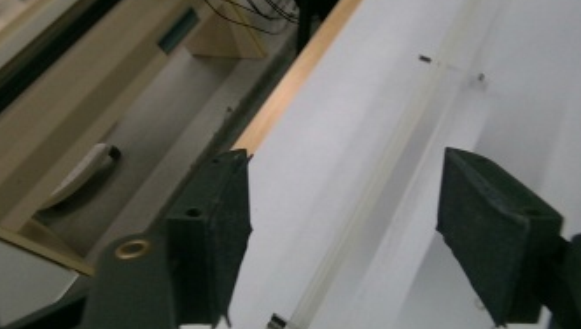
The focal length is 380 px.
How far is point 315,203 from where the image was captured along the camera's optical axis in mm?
401

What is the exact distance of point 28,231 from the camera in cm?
136.9

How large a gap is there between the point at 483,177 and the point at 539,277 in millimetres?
23

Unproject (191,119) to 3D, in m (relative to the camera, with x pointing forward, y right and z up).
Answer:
(1.754, -0.449, 0.205)

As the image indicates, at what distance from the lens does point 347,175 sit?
1.324 feet

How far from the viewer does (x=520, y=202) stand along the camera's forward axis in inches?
2.84

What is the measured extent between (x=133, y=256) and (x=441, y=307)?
0.281 meters

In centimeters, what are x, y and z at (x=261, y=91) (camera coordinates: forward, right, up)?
(164.6, -12.2, 31.5)

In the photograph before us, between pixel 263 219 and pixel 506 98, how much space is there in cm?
28.1

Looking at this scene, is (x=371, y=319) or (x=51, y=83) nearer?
(x=371, y=319)

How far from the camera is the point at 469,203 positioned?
0.085 metres

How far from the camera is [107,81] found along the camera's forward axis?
1.317 metres

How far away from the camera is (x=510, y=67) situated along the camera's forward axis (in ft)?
1.272

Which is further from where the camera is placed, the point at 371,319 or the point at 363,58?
the point at 363,58

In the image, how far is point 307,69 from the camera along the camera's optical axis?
56.9cm

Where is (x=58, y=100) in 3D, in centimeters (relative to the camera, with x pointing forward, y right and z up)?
(121.9, -72.9, 20.2)

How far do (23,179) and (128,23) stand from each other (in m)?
0.606

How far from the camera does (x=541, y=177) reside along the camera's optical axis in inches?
12.19

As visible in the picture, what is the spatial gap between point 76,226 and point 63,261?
36.7 centimetres

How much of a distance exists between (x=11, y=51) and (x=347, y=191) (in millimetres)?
1116

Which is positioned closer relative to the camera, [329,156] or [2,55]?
[329,156]

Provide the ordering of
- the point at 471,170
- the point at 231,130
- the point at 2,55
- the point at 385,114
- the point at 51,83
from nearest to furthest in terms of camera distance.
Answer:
the point at 471,170
the point at 385,114
the point at 2,55
the point at 51,83
the point at 231,130

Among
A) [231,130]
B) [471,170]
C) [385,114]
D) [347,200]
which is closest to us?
[471,170]
